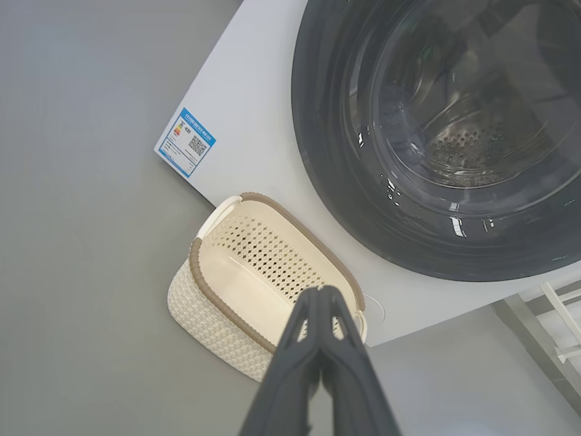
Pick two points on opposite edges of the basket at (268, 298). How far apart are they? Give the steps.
Actual span ≈ 23.7 cm
Edge pixels: (217, 356), (319, 241)
Span in the image = √((319 − 217)² + (356 − 241)²) = 154 px
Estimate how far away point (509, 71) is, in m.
0.390
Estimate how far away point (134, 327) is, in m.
0.429
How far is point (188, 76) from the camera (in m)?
0.732
